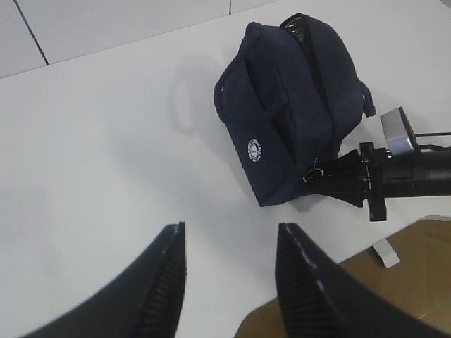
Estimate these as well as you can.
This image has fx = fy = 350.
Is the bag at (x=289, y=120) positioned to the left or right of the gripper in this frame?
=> right
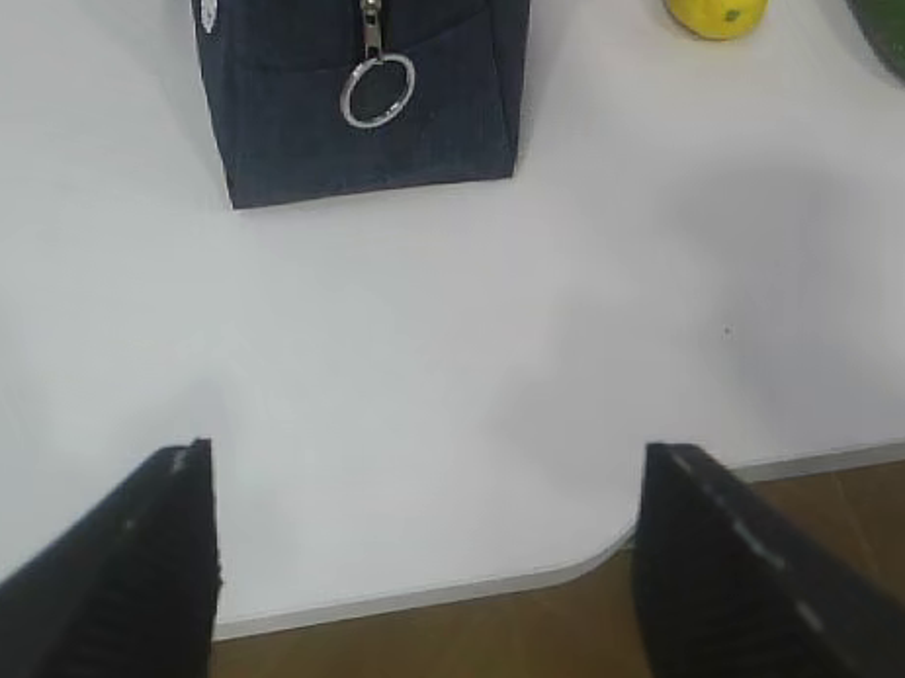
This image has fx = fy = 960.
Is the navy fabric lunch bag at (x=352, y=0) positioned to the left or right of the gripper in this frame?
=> left
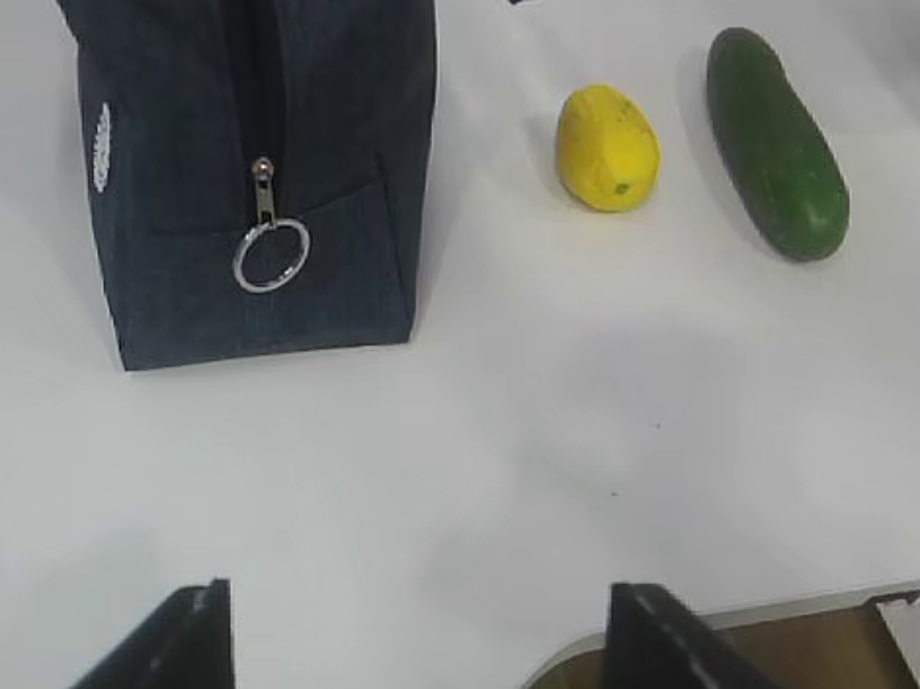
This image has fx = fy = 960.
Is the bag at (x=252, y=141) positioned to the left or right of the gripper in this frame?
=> left
